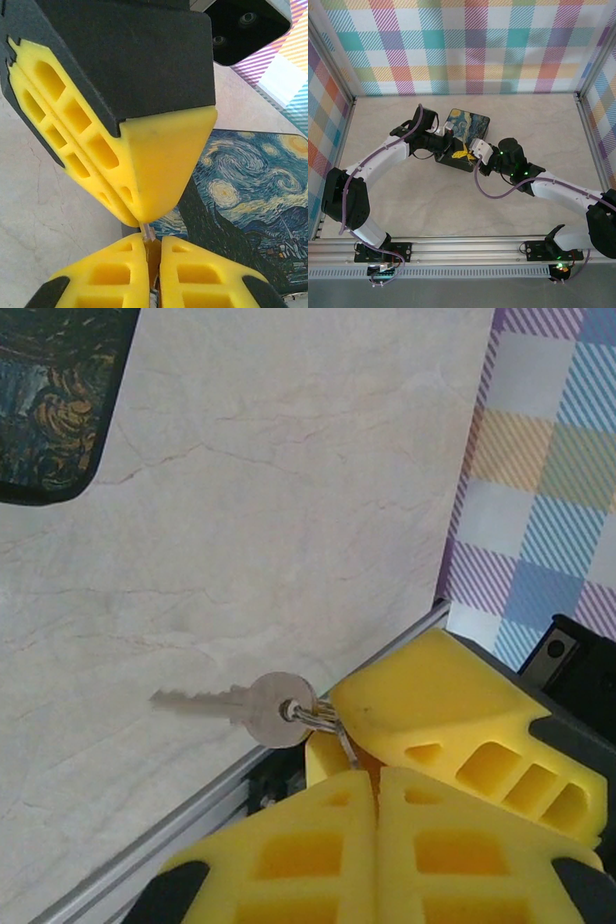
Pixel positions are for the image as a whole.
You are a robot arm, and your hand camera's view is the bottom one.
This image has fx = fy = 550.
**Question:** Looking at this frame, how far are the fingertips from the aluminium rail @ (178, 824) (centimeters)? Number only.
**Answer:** 34.7

